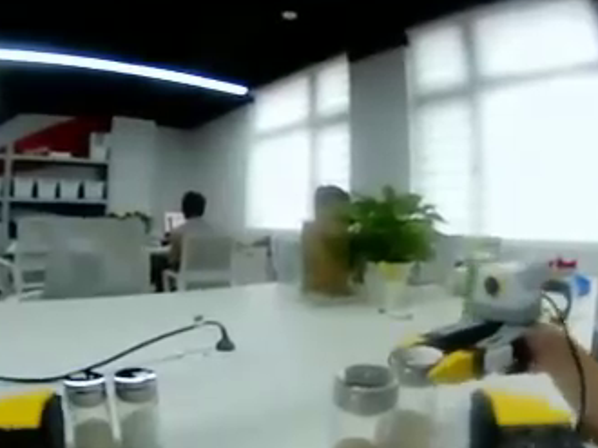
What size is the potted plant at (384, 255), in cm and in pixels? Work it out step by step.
Actual size ≈ 34.9 cm
Edges: (373, 299), (401, 193)
Apparent size = √((401 − 373)² + (299 − 193)²) = 110 px
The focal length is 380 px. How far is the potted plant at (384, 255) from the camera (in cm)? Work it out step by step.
Distance from the camera = focal length × actual size ÷ apparent size = 380 × 34.9 ÷ 110 = 120.6 cm
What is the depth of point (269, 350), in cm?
70.6
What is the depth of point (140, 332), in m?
0.784
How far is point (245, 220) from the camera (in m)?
4.808
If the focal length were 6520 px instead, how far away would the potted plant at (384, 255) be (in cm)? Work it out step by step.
Distance from the camera = focal length × actual size ÷ apparent size = 6520 × 34.9 ÷ 110 = 2068.6 cm
